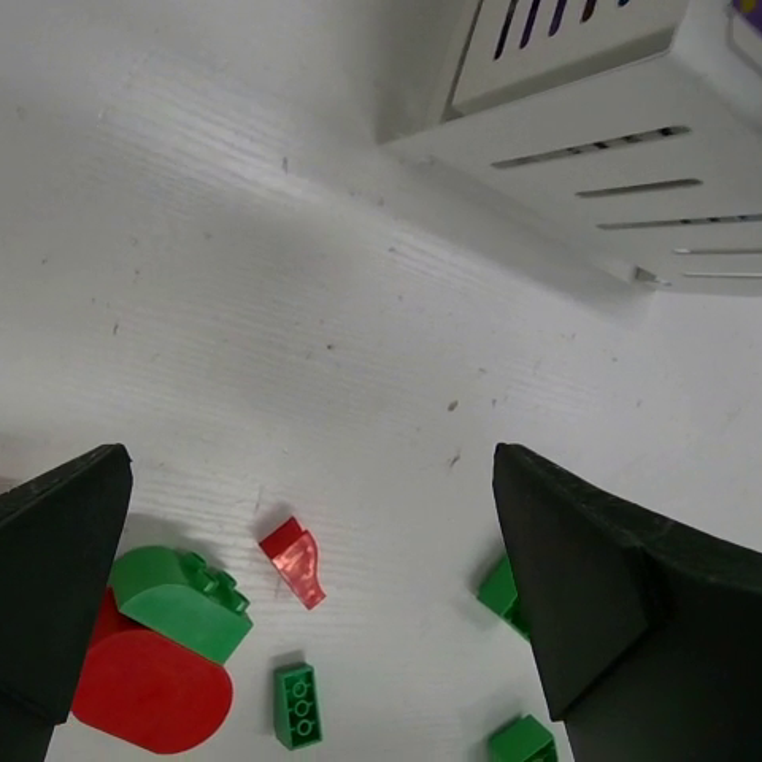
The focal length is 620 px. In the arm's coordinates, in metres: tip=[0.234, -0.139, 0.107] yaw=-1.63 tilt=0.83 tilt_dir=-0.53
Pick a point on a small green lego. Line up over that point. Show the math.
Small green lego: at (297, 710)
Going straight down, the gripper lands at: (203, 395)
Error right in the picture ≈ 0.035 m
Error up in the picture ≈ -0.143 m
Picture right, in the arm's axes = (cos(yaw), sin(yaw)) = (cos(-1.63), sin(-1.63)) = (-0.059, -0.998)
Picture up, in the arm's axes = (-sin(yaw), cos(yaw)) = (0.998, -0.059)
Move = error right × picture right + error up × picture up = 0.035 × (-0.059, -0.998) + (-0.143) × (0.998, -0.059) = (-0.145, -0.026) m
New position = tip + move = (0.234, -0.139) + (-0.145, -0.026) = (0.089, -0.165) m
Length of the move = √((-0.145)² + (-0.026)²) = 0.147 m
Lined up to begin with (within 0.02 m)? 0.147 ≥ 0.02, so no
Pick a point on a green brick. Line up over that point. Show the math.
Green brick: at (526, 734)
Going straight down, the gripper lands at: (203, 395)
Error right in the picture ≈ 0.170 m
Error up in the picture ≈ -0.205 m
Picture right, in the arm's axes = (cos(yaw), sin(yaw)) = (cos(-1.63), sin(-1.63)) = (-0.059, -0.998)
Picture up, in the arm's axes = (-sin(yaw), cos(yaw)) = (0.998, -0.059)
Move = error right × picture right + error up × picture up = 0.170 × (-0.059, -0.998) + (-0.205) × (0.998, -0.059) = (-0.215, -0.158) m
New position = tip + move = (0.234, -0.139) + (-0.215, -0.158) = (0.019, -0.297) m
Length of the move = √((-0.215)² + (-0.158)²) = 0.267 m
Lined up to begin with (within 0.02 m)? 0.267 ≥ 0.02, so no
